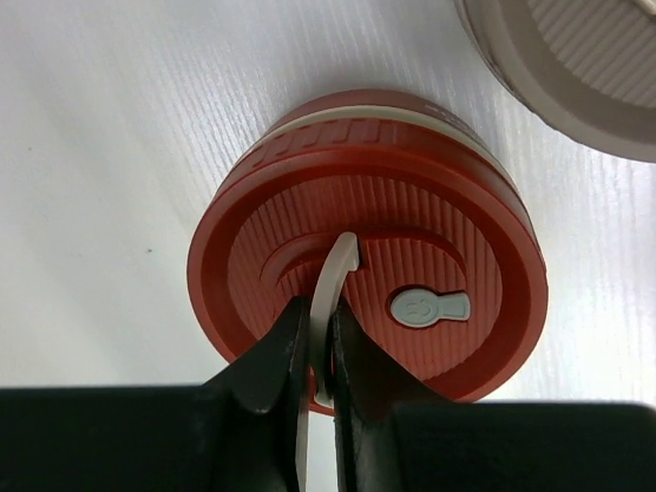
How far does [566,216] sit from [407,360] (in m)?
0.096

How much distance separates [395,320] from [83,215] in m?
0.162

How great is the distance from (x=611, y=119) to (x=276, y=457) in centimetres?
11.4

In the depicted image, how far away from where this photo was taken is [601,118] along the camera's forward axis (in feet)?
0.377

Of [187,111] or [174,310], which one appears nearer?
[187,111]

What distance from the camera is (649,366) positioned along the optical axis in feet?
0.750

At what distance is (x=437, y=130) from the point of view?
0.429 ft

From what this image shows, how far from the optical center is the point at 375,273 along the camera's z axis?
138mm

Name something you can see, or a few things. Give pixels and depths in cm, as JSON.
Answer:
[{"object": "taupe container", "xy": [594, 60], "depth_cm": 11.1}]

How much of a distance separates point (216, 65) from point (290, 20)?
3.4cm

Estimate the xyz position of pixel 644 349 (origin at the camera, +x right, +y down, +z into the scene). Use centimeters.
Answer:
(15.3, 5.0, 22.4)

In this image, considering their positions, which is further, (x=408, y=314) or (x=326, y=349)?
(x=408, y=314)

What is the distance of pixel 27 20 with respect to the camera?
176 mm

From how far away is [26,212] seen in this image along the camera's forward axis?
22.3cm

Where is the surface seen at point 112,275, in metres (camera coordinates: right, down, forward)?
(-0.113, 0.015, 0.237)

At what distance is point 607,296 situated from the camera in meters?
0.211

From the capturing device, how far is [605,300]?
21.2 cm

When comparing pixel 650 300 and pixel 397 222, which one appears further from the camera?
pixel 650 300
